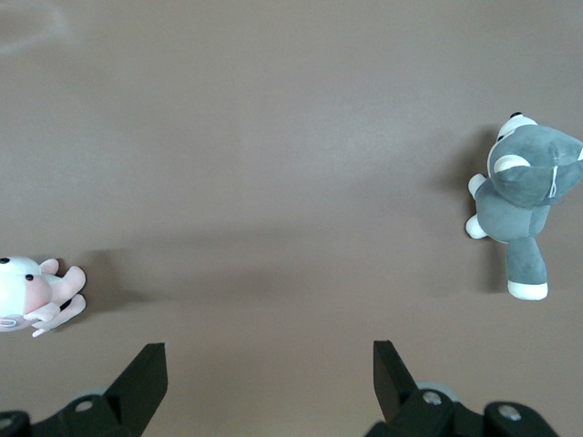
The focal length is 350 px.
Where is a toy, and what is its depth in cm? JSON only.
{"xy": [33, 295], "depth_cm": 53.9}
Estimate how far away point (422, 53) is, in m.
0.591
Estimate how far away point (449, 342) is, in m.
0.646
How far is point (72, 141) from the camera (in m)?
0.640
